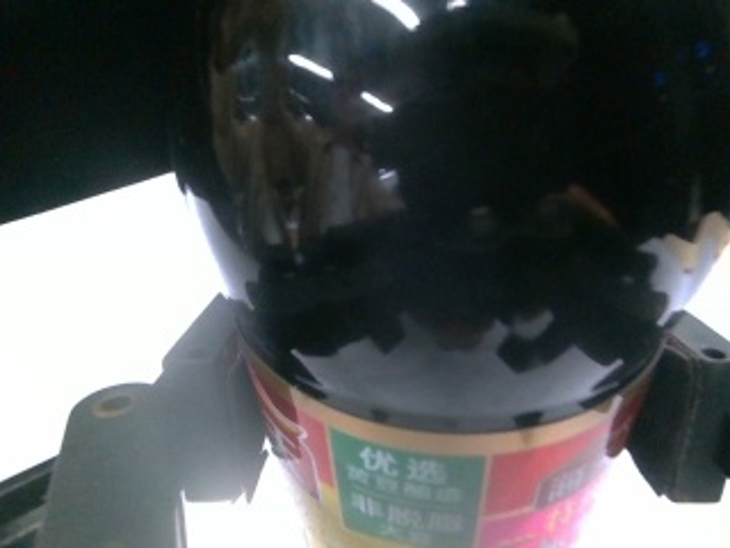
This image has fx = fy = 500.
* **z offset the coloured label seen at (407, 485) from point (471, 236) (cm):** 2.2
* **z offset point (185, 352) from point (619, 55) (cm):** 3.9
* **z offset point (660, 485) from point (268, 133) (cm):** 3.3
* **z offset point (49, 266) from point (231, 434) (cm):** 26.2
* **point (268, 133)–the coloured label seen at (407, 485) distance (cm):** 4.8
